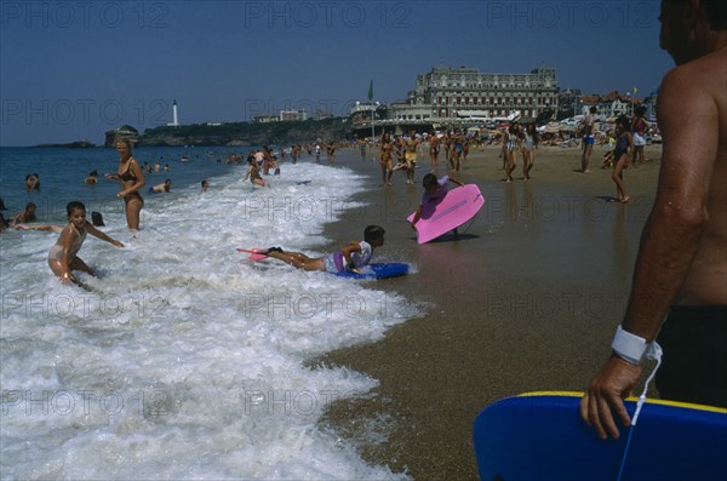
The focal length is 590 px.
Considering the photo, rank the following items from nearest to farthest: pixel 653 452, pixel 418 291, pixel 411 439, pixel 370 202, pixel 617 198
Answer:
1. pixel 653 452
2. pixel 411 439
3. pixel 418 291
4. pixel 617 198
5. pixel 370 202

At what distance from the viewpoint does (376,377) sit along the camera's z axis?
406cm

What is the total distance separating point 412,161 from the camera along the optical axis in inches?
803

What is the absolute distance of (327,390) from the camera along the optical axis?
12.7ft

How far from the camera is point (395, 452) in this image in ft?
10.1

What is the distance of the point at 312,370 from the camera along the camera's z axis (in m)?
4.23

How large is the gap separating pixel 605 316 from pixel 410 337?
1.72m

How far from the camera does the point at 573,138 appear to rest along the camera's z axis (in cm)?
4272

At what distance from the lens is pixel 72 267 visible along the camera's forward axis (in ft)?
22.9

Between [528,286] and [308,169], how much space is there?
3210cm

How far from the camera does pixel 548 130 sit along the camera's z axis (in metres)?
51.0

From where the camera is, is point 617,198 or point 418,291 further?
point 617,198

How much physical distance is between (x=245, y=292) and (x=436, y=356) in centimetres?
281

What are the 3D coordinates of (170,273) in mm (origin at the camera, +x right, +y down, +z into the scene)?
(-2355, 399, 7238)

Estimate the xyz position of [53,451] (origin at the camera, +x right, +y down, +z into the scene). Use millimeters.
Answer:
(-1649, 1123, 3164)

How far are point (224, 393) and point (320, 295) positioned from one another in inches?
98.4

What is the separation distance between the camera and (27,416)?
11.9 feet

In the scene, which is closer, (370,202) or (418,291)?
(418,291)

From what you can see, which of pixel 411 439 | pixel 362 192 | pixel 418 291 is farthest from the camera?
pixel 362 192

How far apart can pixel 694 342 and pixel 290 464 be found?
2.04 meters

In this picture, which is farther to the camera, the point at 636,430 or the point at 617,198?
the point at 617,198

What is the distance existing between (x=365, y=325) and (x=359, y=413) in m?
1.70

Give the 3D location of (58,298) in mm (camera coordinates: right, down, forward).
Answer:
(-3238, 618, 6312)
